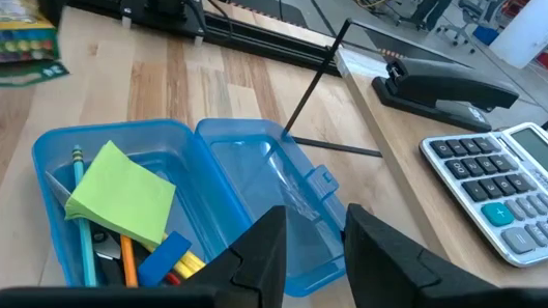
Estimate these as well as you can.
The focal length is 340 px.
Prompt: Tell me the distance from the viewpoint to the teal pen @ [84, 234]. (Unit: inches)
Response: 10.2 in

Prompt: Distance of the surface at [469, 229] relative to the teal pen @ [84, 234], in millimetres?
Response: 291 mm

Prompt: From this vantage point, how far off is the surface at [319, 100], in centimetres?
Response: 59.9 cm

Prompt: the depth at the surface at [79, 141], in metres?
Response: 0.305 m

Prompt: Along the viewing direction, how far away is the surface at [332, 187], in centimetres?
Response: 41.3 cm

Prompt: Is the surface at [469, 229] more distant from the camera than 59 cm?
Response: no

